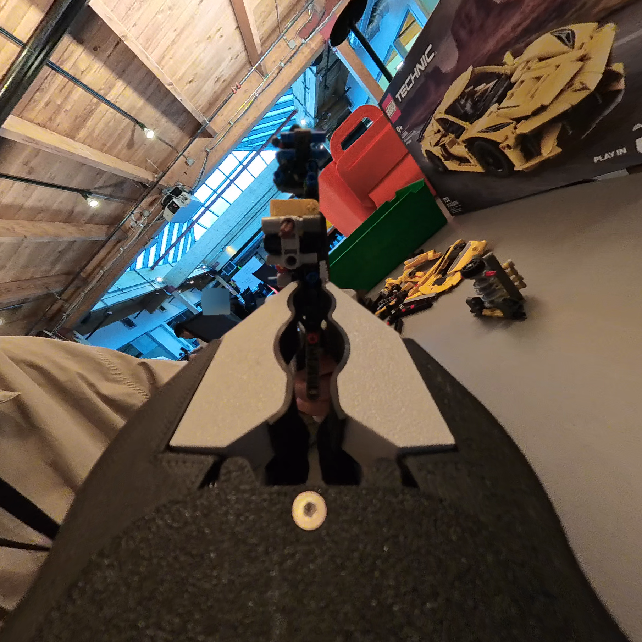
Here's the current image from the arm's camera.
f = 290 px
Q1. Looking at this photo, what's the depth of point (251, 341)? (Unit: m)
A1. Depth: 0.09 m.

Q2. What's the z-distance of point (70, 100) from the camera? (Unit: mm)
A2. Maybe 2752 mm.

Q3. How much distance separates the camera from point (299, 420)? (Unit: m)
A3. Maybe 0.34 m.

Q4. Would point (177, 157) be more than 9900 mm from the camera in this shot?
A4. No.

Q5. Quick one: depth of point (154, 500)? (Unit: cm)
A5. Roughly 5 cm.

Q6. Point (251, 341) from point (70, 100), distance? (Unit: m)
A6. It comes to 4.28 m.

